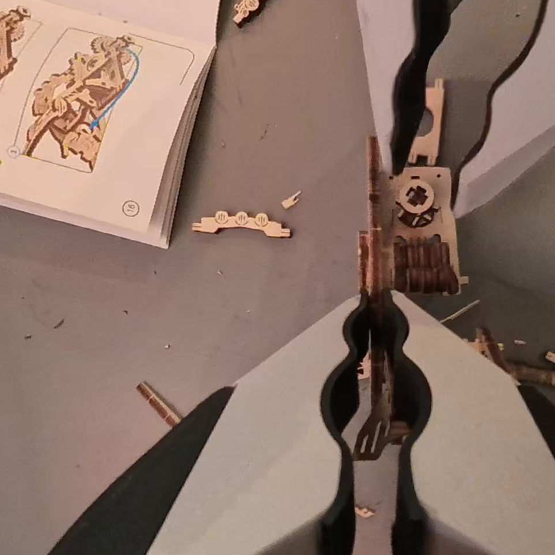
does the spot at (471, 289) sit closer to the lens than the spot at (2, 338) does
Yes.
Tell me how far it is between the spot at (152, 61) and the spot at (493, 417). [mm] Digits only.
204
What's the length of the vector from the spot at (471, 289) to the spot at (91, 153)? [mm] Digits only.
164
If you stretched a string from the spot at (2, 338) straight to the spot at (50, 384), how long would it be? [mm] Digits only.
29
